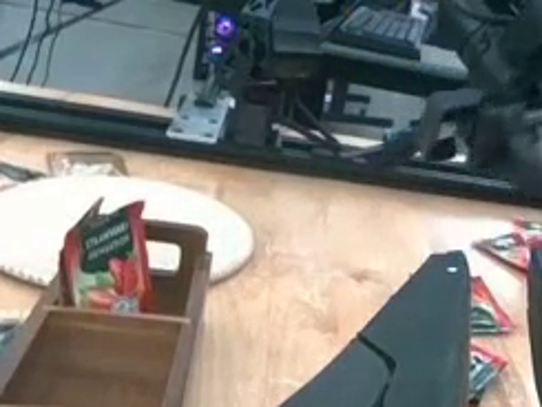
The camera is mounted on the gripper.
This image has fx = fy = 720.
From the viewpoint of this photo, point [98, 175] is 68.1 cm away.
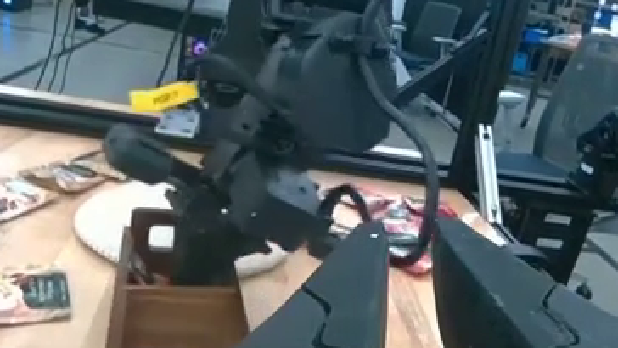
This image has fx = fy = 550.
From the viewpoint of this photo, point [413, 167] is 81.8 cm away.
